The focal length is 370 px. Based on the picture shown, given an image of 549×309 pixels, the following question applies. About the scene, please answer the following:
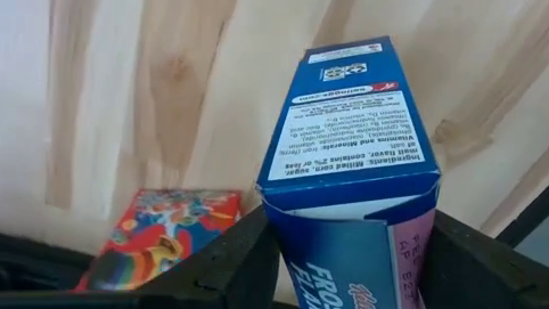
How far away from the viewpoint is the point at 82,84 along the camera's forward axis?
220 mm

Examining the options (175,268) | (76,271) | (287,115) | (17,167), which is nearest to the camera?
(175,268)

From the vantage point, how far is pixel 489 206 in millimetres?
248

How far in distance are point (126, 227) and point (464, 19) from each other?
22.2 centimetres

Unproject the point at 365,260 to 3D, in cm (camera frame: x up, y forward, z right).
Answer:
(-2.4, 8.1, 2.0)

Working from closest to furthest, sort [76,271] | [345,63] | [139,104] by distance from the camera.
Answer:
1. [345,63]
2. [139,104]
3. [76,271]

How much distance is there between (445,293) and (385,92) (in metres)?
0.060

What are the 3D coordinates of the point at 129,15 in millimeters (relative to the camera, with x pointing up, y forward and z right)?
(71, 194, -73)

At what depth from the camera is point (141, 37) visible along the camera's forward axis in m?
0.200

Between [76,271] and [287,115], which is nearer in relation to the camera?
[287,115]

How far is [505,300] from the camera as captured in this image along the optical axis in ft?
0.186

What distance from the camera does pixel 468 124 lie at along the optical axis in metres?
0.212

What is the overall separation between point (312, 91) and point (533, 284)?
8.6 cm

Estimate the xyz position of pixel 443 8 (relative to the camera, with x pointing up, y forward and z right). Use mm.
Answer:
(74, 177, 85)

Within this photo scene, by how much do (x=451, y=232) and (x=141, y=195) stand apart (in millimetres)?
218

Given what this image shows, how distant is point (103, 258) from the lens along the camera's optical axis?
0.211 metres

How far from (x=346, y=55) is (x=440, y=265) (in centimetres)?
9.8

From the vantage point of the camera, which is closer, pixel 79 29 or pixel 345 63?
pixel 345 63

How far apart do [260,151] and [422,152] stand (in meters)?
0.162

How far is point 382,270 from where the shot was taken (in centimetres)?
8.1

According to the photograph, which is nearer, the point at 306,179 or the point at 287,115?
the point at 306,179

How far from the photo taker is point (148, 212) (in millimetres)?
240

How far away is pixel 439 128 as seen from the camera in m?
0.216
